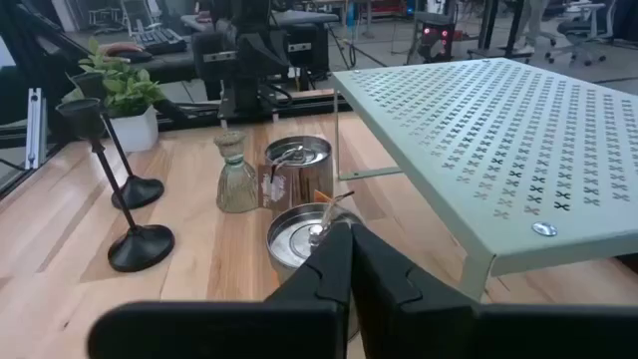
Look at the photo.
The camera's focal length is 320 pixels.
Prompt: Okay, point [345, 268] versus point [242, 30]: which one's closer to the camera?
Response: point [345, 268]

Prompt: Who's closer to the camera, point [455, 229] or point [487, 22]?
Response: point [455, 229]

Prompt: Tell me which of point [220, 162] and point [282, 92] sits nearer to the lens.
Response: point [220, 162]

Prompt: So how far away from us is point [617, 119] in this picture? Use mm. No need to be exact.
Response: 233

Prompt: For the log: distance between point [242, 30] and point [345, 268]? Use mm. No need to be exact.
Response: 465

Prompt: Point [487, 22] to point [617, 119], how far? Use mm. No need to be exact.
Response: 4436

